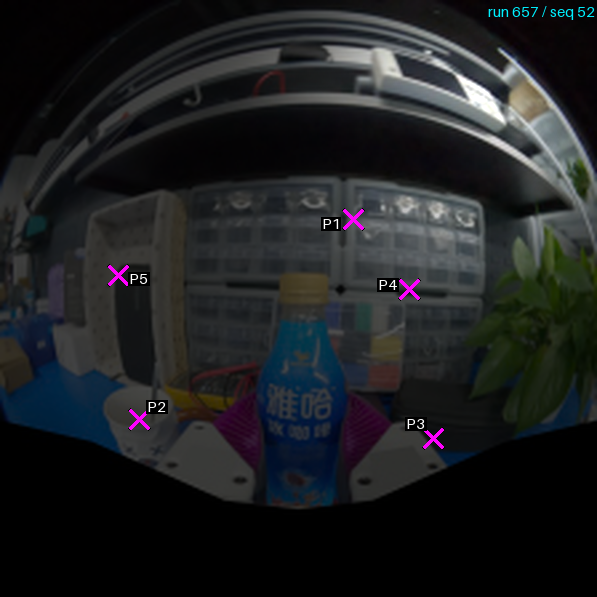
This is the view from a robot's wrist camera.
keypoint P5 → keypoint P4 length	40 cm.
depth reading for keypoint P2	14 cm.
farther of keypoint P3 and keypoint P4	Keypoint P4.
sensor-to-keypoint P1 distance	28 cm.
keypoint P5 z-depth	25 cm.
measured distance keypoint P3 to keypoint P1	27 cm.
